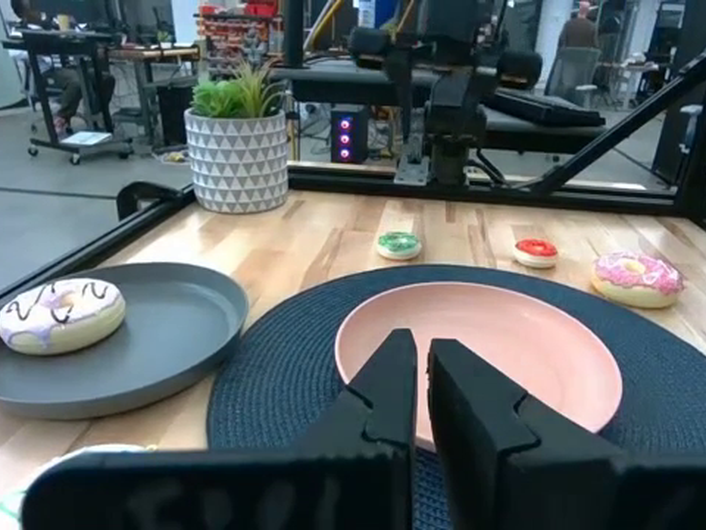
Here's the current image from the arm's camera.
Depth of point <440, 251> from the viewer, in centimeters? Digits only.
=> 59.5
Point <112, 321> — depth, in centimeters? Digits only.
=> 40.5
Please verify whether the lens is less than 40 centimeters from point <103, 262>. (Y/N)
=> N.
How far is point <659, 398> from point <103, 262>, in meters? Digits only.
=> 0.568
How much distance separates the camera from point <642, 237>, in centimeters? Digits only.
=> 63.4
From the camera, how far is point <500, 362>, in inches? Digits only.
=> 14.1
